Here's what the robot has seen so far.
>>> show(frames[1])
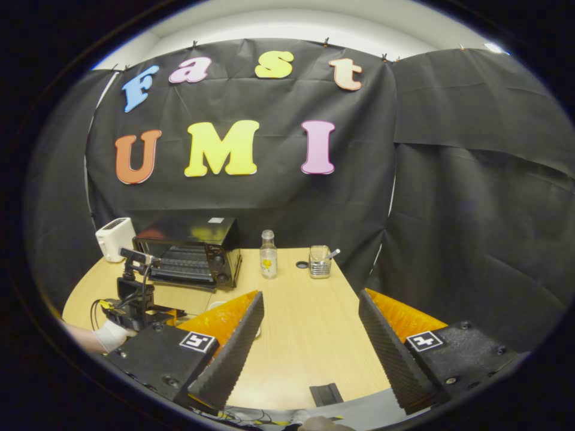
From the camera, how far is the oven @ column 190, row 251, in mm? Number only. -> 695
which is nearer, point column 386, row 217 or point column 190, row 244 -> point column 190, row 244
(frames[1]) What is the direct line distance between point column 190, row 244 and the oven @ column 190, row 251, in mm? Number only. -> 232
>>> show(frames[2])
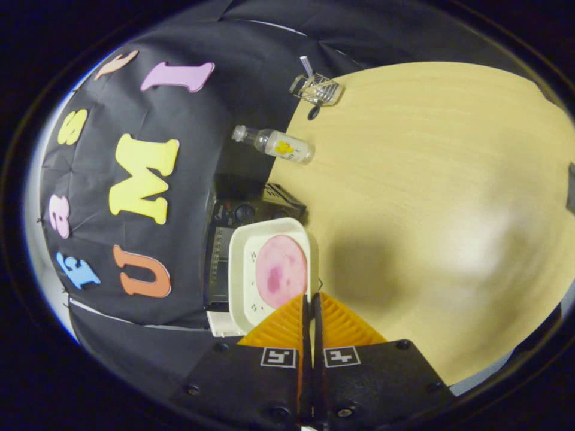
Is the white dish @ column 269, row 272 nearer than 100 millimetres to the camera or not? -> no
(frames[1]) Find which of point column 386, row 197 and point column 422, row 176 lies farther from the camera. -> point column 386, row 197
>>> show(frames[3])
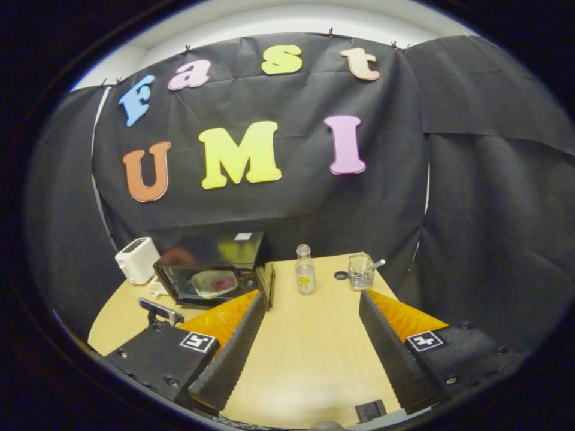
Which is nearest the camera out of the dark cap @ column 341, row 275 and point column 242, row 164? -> dark cap @ column 341, row 275
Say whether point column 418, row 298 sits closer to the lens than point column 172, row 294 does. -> no
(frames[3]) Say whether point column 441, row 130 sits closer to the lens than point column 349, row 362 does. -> no
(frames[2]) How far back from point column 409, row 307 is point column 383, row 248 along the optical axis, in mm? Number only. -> 57
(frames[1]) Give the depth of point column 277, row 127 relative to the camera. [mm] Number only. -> 814
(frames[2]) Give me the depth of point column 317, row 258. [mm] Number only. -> 147
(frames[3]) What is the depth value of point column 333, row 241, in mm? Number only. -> 876
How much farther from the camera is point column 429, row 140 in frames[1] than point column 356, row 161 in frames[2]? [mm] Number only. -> 356
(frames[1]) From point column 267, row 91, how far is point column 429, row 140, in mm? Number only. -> 825
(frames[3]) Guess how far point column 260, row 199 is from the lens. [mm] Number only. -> 816
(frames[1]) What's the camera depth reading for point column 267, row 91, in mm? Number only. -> 750
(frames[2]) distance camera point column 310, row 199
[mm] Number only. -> 397
